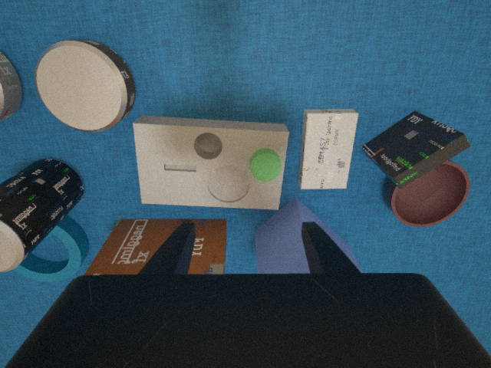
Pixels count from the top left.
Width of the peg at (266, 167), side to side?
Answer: 33mm
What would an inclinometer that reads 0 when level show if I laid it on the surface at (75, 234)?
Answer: 89 degrees
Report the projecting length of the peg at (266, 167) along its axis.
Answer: 14mm
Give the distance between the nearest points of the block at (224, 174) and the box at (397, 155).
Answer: 91mm
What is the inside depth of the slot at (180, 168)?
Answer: 5mm
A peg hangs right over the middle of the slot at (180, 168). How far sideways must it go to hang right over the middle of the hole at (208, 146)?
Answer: 40mm
